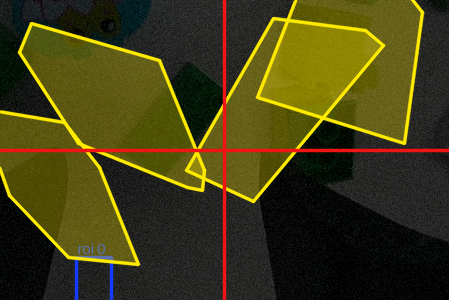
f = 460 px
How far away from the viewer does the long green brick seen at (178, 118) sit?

approximately 0.255 m

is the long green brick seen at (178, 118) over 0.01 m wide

yes

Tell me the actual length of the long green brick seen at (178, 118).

approximately 0.064 m

